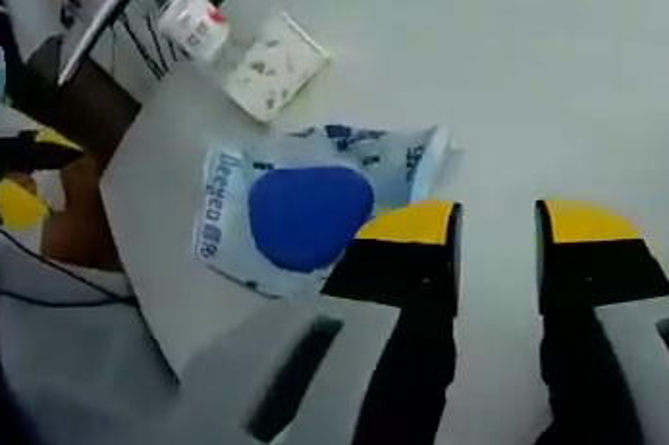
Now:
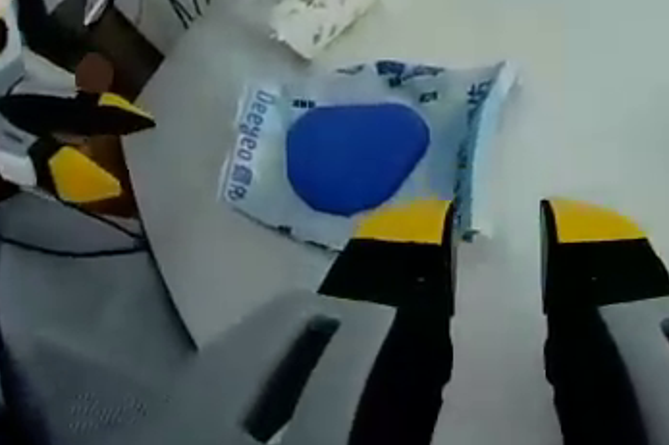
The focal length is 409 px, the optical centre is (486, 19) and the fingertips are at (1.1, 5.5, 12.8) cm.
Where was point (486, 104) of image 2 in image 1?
[419, 169]
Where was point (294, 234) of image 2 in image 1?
[260, 288]
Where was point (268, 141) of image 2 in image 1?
[233, 202]
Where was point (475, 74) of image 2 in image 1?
[411, 138]
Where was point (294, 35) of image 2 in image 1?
[249, 101]
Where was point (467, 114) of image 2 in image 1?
[405, 177]
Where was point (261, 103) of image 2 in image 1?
[224, 165]
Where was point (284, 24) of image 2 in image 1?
[239, 90]
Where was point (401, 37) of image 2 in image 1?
[346, 102]
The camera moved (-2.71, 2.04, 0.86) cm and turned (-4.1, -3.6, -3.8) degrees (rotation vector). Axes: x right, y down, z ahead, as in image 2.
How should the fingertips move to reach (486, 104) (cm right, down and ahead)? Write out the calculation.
Match in image 1: (419, 169)
Lens distortion: too large to triangulate
Estimated depth ≈ 19.9 cm
Right of the camera = (x − centre x) × depth / focal length = (486 − 486) × 19.9 / 409 = 0.0 cm
Down from the camera = (y − centre y) × depth / focal length = (104 − 19) × 19.9 / 409 = 4.1 cm
Offset = (right, down, depth) − fingertips = (0.0, 4.1, 19.9) − (1.1, 5.5, 12.8) = (-1.1, -1.4, 7.1) cm
Would the fingertips close on that exact spot? no
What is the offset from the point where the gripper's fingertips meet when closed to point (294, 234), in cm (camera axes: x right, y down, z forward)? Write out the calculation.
Match in image 1: (260, 288)
Lens distortion: too large to triangulate
Estimated depth ≈ 19.7 cm
Right of the camera ≈ -11.3 cm
Down from the camera ≈ 12.7 cm
Offset = (right, down, depth) − fingertips = (-11.3, 12.7, 19.7) − (1.1, 5.5, 12.8) = (-12.4, 7.2, 6.9) cm
Would the fingertips close on that exact spot? no
